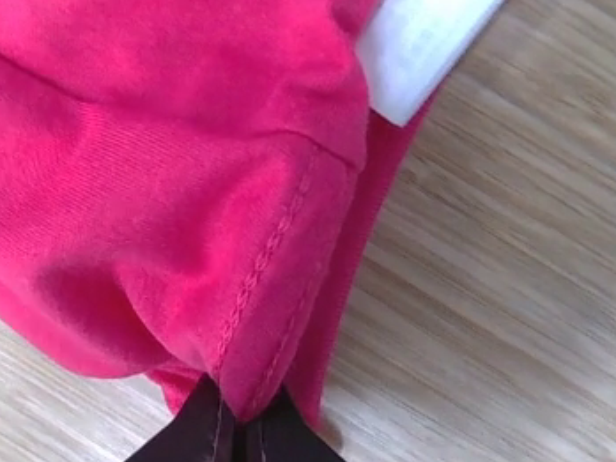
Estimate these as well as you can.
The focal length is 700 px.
Query: At what distance from the camera does the surface at (342, 323) appear in inches?
Result: 5.8 inches
Query: What's the depth to the surface at (66, 85) in inches?
Result: 5.3 inches
Query: How much distance separates the camera from the surface at (574, 126) in inches?
Result: 5.0 inches
Query: How far is the surface at (438, 160) from me, looking through this camera in inches?
Result: 5.3 inches
Query: Range to the surface at (408, 193) in inches?
Result: 5.4 inches
Query: How far is the surface at (450, 204) from me, looking through this camera in inches?
Result: 5.3 inches
